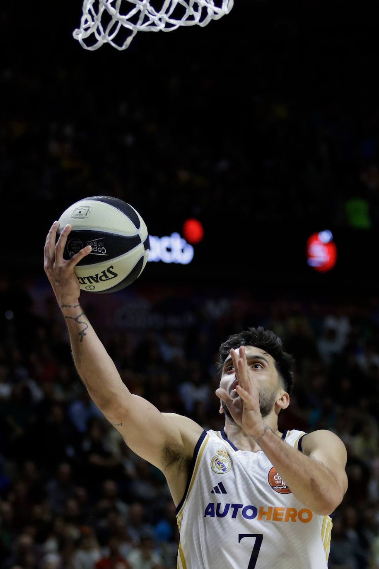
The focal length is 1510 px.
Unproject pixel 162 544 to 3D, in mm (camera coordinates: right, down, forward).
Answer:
(-285, 2716, 15758)

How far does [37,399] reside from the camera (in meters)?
17.5

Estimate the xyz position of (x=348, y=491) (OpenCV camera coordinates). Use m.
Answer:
(1.96, 2.54, 18.52)

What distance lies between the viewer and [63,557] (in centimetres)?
1421

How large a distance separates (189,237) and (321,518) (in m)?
14.0

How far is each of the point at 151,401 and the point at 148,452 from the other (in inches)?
493

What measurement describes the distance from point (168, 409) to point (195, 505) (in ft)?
41.3

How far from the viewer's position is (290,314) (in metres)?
24.2

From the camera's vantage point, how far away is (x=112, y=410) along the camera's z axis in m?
5.94

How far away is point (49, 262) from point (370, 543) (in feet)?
38.5

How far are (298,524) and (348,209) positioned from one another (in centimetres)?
1817

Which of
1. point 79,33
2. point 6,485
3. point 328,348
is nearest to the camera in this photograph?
point 79,33

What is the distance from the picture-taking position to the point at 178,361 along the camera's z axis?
20.8m

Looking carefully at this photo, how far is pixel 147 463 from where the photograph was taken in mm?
17672

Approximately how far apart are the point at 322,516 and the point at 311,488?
0.66 m

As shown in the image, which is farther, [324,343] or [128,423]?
[324,343]

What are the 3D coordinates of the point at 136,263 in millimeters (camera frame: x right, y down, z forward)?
(-229, -91, 6469)

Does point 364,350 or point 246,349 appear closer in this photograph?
point 246,349

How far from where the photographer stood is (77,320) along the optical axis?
19.8 ft

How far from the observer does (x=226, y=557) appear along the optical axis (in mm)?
5871

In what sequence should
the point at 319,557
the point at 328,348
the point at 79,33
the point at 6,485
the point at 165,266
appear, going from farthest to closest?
the point at 328,348, the point at 165,266, the point at 6,485, the point at 79,33, the point at 319,557

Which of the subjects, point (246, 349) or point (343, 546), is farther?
point (343, 546)

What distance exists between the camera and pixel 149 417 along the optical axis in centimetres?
613
